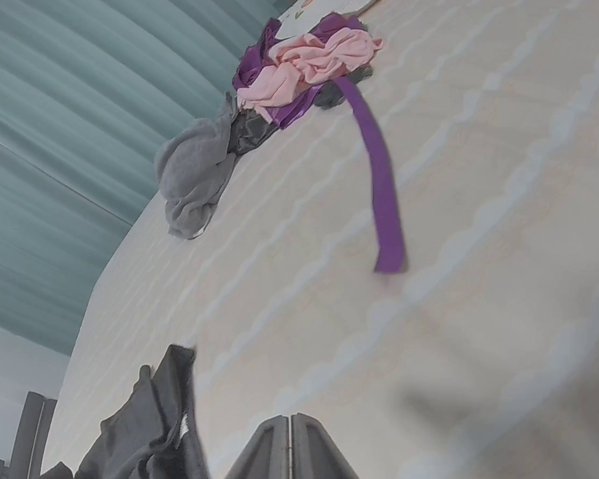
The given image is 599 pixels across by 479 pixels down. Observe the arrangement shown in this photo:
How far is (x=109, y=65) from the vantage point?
1.168m

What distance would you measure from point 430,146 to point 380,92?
13.6 centimetres

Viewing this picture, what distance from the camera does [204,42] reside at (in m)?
1.287

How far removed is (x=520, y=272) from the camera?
4.35 inches

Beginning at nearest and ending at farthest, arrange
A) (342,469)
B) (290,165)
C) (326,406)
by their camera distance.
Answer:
(342,469) < (326,406) < (290,165)

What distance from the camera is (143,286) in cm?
53.6

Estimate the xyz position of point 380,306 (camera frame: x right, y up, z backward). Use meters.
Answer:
(0.047, -0.037, -0.153)

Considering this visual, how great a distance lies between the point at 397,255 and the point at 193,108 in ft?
5.329

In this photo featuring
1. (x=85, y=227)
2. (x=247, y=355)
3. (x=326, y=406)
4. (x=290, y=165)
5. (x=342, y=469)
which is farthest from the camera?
(x=85, y=227)

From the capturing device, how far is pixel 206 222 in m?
0.440

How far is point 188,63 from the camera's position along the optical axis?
1318mm

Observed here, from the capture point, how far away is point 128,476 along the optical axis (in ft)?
0.667

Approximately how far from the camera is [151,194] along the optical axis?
63.61 inches

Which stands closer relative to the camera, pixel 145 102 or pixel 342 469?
pixel 342 469

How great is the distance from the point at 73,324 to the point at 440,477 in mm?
2742

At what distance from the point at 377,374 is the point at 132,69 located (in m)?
1.730

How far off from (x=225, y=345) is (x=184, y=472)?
0.376 ft

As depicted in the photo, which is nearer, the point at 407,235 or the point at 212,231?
the point at 407,235

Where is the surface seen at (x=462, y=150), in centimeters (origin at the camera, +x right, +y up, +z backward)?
(11.1, 6.3, -17.4)

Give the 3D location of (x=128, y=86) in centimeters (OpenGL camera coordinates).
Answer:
(-89.4, 85.1, -126.3)

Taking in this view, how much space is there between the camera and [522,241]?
117 millimetres

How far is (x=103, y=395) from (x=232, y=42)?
1.650 m

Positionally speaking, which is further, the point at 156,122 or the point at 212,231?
the point at 156,122
